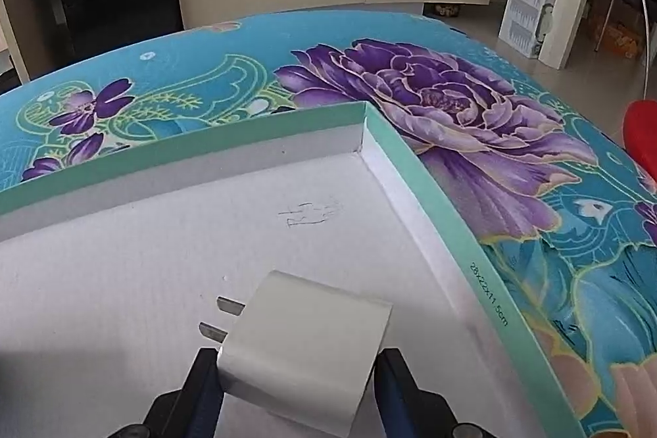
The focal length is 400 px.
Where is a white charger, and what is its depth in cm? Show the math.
Position in the image: (298, 354)
Edge pixels: (234, 324), (370, 372)
Size in the image = √((370 − 234)² + (372 − 324)²) = 144 px
Actual size ≈ 4.2 cm
Depth = focal length × actual size ÷ size in the image = 400 × 4.2 ÷ 144 = 11.7 cm
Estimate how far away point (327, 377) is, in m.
0.106
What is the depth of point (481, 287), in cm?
13.4
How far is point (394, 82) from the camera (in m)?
0.255
